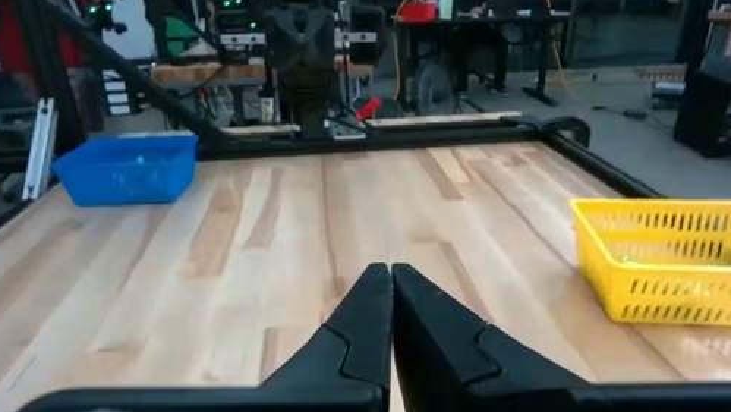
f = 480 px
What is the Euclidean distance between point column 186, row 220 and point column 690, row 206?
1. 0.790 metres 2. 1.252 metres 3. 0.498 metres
3
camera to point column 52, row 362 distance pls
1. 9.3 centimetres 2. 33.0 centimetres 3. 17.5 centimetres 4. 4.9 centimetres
2
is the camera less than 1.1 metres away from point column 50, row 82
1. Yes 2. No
1
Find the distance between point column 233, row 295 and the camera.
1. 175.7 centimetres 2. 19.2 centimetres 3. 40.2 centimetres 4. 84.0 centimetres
3
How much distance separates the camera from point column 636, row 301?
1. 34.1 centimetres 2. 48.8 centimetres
1
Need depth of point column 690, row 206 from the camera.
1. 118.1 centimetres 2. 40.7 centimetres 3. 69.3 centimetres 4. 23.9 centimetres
2
